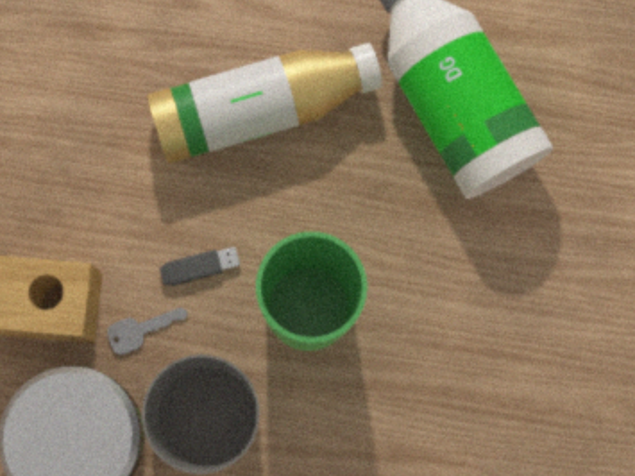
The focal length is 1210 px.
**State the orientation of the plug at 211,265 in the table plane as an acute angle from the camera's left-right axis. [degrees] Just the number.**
15

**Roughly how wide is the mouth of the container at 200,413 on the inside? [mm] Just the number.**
65

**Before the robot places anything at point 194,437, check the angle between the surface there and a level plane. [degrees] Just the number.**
0

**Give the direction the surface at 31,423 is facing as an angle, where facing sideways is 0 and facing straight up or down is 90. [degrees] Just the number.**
90

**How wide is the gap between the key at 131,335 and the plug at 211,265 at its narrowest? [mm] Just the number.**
14

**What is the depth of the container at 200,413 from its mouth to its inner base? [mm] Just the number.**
55

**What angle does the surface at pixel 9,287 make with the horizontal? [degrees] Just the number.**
0

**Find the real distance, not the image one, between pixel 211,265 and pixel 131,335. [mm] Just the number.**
67

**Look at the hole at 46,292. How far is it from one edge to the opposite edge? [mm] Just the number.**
22

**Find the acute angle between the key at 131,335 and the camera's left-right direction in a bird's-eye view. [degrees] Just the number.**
22

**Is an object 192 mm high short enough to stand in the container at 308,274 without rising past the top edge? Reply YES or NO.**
NO

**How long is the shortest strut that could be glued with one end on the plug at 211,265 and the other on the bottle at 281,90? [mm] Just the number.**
60

